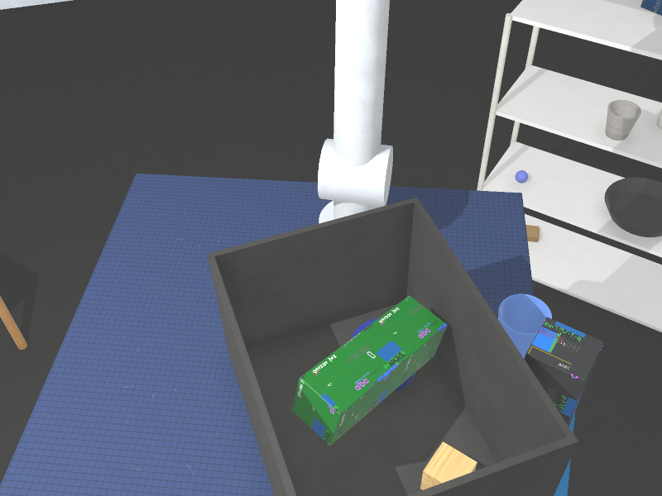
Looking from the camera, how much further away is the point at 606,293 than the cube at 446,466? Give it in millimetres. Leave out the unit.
1447
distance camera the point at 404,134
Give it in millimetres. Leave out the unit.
2974
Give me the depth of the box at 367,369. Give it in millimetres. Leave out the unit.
904
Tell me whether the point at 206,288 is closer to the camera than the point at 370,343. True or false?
false
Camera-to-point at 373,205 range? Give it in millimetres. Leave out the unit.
1175
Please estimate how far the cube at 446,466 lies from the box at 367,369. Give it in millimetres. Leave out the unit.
159
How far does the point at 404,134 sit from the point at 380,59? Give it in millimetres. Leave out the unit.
1967
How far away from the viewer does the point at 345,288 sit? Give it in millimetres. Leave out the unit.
1081
